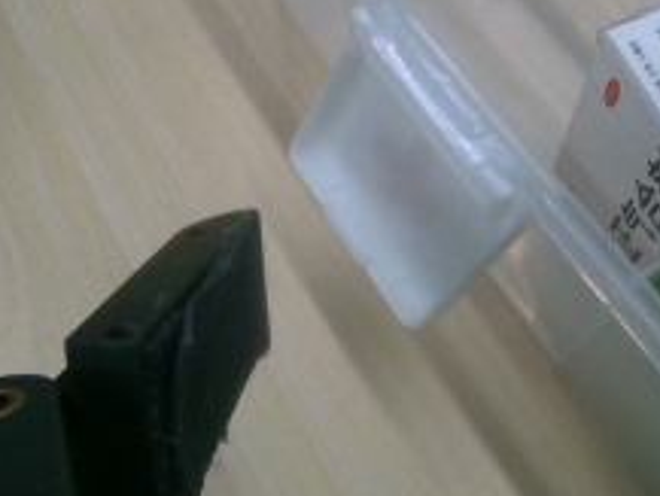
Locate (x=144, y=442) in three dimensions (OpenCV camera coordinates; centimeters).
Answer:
(-1.8, 2.0, 7.2)

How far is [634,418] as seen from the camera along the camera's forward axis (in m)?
0.192

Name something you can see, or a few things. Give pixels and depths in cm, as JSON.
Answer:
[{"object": "frosted plastic latch", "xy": [412, 181], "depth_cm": 16.6}]

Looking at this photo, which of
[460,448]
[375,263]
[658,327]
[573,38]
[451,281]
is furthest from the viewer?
[573,38]

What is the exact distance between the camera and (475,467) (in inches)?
8.35

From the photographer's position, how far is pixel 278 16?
0.937 feet

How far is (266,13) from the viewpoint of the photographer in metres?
0.287

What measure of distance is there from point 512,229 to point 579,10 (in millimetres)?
171

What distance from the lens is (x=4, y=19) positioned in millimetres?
303

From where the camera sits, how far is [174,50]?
28.6 centimetres

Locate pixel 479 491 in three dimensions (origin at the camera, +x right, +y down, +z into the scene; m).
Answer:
(0.048, 0.077, 0.210)

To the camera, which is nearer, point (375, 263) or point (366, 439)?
point (375, 263)

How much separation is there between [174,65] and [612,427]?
0.717 ft

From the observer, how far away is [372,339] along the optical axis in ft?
0.759

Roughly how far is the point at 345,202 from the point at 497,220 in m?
0.054

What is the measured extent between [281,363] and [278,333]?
0.035 feet

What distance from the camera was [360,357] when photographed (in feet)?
0.754

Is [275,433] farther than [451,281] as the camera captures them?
Yes
